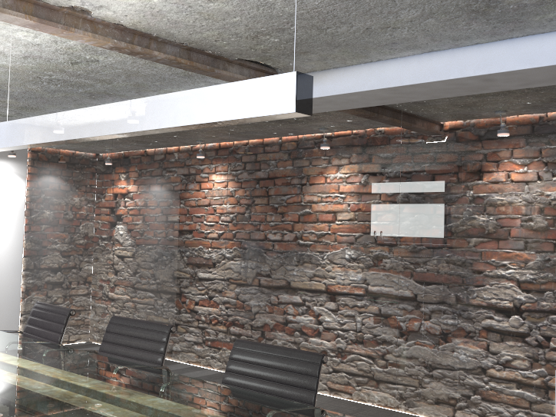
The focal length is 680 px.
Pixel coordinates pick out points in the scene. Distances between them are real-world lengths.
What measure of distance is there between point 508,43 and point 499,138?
1019 mm

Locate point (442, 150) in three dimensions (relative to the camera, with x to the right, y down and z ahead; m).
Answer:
(0.97, -0.34, 4.06)

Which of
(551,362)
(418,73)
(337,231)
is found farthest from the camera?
(337,231)

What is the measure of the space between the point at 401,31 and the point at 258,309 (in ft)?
8.65

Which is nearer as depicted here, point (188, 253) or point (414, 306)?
point (414, 306)

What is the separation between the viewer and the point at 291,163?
4.79 m

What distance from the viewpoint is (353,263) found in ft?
14.5

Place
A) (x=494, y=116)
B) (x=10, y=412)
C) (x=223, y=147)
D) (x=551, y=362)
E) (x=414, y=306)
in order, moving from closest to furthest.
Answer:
(x=10, y=412) < (x=551, y=362) < (x=494, y=116) < (x=414, y=306) < (x=223, y=147)

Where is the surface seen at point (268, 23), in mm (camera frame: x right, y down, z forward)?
(-39, -752, 2753)

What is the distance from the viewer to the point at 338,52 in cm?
317

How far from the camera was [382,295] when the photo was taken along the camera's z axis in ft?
14.0

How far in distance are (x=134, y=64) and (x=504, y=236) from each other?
7.24 ft

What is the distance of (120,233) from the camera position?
6.00 metres

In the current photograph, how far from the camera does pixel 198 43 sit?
307 cm

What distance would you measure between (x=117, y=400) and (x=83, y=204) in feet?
14.2

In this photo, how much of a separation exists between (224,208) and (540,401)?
101 inches

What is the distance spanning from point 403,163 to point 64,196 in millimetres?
3733

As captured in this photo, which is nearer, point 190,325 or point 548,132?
point 548,132

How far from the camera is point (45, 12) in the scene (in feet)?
8.46

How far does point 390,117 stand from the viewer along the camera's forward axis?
430 centimetres

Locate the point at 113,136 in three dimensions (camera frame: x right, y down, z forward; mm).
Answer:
(-589, -258, 2408)

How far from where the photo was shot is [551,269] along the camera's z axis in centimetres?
364
